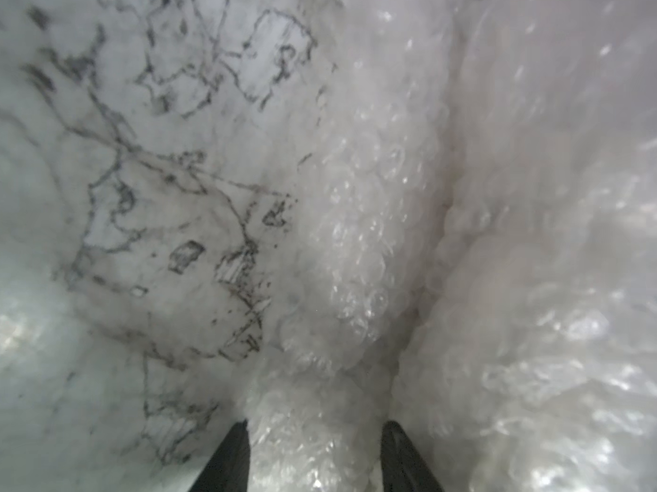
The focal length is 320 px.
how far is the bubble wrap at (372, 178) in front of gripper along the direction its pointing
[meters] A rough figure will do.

0.03 meters.

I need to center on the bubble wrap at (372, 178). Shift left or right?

Right.

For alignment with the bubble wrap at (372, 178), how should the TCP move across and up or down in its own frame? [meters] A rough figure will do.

Right 0.02 meters, then up 0.06 meters.

